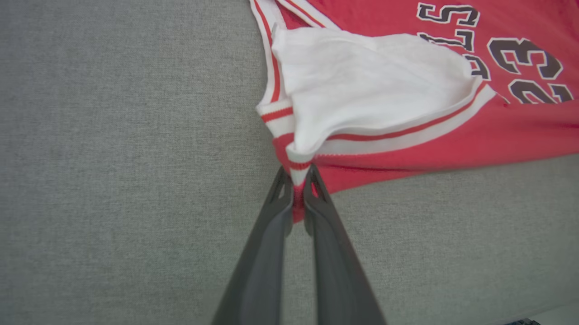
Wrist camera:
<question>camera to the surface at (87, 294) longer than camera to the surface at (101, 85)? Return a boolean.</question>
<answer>False</answer>
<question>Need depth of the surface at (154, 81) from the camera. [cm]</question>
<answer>~15.1 cm</answer>
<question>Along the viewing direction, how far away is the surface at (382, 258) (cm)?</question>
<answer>~15.2 cm</answer>
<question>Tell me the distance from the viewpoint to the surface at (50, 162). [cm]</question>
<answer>~13.3 cm</answer>
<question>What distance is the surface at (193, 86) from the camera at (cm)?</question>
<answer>~15.3 cm</answer>
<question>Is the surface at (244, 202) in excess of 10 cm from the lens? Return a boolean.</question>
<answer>True</answer>
